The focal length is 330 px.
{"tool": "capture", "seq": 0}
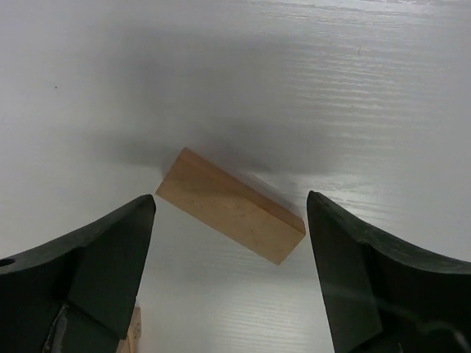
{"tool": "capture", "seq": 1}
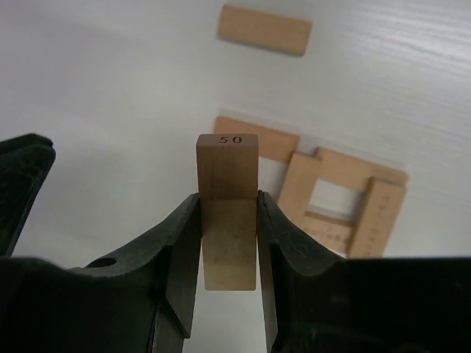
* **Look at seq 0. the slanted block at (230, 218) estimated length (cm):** 7
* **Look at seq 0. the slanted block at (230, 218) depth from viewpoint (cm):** 16
